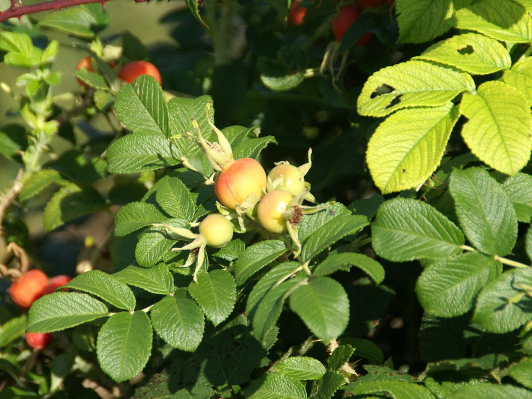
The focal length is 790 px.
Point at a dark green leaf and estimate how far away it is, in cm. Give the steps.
Location: (414, 232)
Edges: (371, 225), (463, 239)
Size in pixels = √((463 − 371)² + (239 − 225)²) = 93 px
Physical size ≈ 3.7 cm
Depth = focal length × physical size / size in pixels = 790 × 3.7 / 93 = 31.4 cm
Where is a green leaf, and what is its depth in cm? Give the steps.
Location: (411, 88)
Edges: (359, 96), (471, 77)
Size in pixels = √((471 − 359)² + (96 − 77)²) = 114 px
Physical size ≈ 4.7 cm
Depth = focal length × physical size / size in pixels = 790 × 4.7 / 114 = 32.6 cm
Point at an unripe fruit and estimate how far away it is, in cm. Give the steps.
Location: (240, 181)
Edges: (217, 197), (262, 167)
Size in pixels = √((262 − 217)² + (197 − 167)²) = 54 px
Physical size ≈ 2.2 cm
Depth = focal length × physical size / size in pixels = 790 × 2.2 / 54 = 32.2 cm
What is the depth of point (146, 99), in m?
0.383
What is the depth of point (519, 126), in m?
0.308
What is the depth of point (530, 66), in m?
0.333
